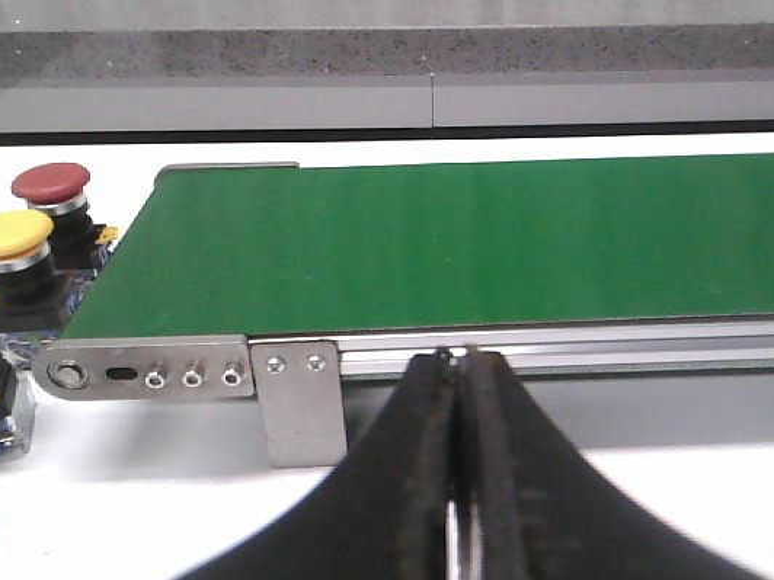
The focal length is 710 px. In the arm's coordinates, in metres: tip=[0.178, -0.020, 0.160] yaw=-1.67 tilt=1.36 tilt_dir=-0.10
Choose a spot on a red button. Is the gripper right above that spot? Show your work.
Red button: pixel (51, 183)
Going straight down, the gripper lands: below the picture
Error right in the picture ~ -0.207 m
Error up in the picture ~ 0.257 m
Picture right, in the arm's axes = (cos(yaw), sin(yaw)) = (cos(-1.67), sin(-1.67)) = (-0.099, -0.995)
Picture up, in the arm's axes = (-sin(yaw), cos(yaw)) = (0.995, -0.099)
Move = error right * picture right + error up * picture up = -0.207 * (-0.099, -0.995) + 0.257 * (0.995, -0.099) = (0.276, 0.181) m
New position = tip + move = (0.178, -0.020) + (0.276, 0.181) = (0.454, 0.161) m
Distance to move = sqrt(0.276**2 + 0.181**2) = 0.330 m
Lined up (within 0.02 m)? 0.330 >= 0.02, so no
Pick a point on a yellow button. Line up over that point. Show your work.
Yellow button: pixel (15, 231)
Going straight down, the gripper lands: below the picture
Error right in the picture ~ -0.202 m
Error up in the picture ~ 0.208 m
Picture right, in the arm's axes = (cos(yaw), sin(yaw)) = (cos(-1.67), sin(-1.67)) = (-0.099, -0.995)
Picture up, in the arm's axes = (-sin(yaw), cos(yaw)) = (0.995, -0.099)
Move = error right * picture right + error up * picture up = -0.202 * (-0.099, -0.995) + 0.208 * (0.995, -0.099) = (0.227, 0.180) m
New position = tip + move = (0.178, -0.020) + (0.227, 0.180) = (0.405, 0.160) m
Distance to move = sqrt(0.227**2 + 0.180**2) = 0.290 m
Lined up before moving (within 0.02 m)? 0.290 >= 0.02, so no
